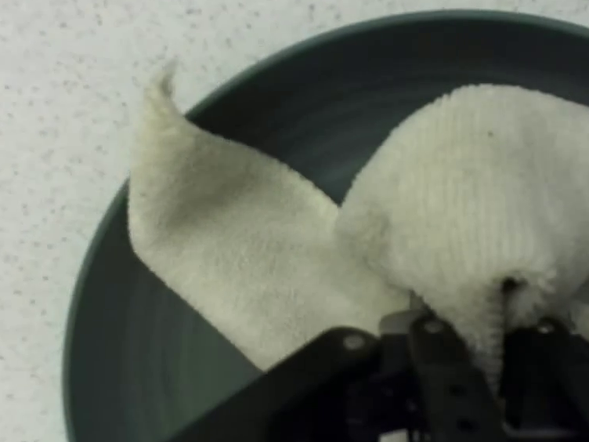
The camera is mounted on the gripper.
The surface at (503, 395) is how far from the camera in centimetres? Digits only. 12.9
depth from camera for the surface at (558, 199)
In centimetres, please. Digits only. 14.3
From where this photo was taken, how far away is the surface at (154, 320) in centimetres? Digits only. 21.8
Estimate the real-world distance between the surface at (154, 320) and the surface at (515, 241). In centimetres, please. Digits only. 13.9
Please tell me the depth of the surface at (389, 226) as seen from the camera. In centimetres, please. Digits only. 15.1
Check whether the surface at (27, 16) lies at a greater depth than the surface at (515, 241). Yes.
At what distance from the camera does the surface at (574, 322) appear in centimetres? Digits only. 14.7
